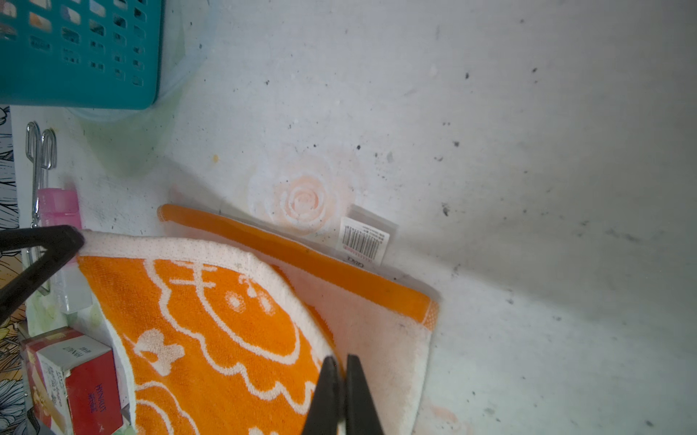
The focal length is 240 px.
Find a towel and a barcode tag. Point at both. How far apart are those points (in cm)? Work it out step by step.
Towel: pixel (376, 318), depth ≈ 14.6 cm
Barcode tag: pixel (364, 240), depth ≈ 14.6 cm
Difference in the image plane ≈ 4.4 cm
Depth difference = 14.6 - 14.6 = 0.0 cm
Distance = √(difference in the image plane² + depth difference²) = √(4.4² + 0.0²) = 4.4 cm
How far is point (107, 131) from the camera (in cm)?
25.3
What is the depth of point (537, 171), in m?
0.108
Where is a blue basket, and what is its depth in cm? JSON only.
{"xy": [78, 49], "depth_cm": 15.5}
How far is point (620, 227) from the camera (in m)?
0.099
